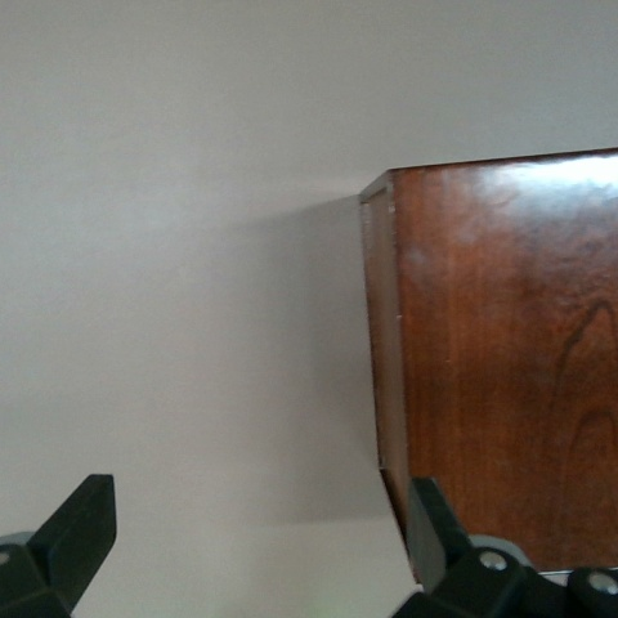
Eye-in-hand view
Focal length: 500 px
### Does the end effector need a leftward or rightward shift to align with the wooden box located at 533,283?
Right.

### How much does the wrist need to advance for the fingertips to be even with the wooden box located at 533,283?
Around 22.4 centimetres forward.

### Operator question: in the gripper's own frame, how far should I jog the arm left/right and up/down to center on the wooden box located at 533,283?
Move the gripper 19.5 centimetres right and 6.6 centimetres up.

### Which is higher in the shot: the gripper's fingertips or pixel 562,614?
In the shot, the gripper's fingertips appear higher than pixel 562,614.

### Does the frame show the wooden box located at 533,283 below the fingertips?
No.

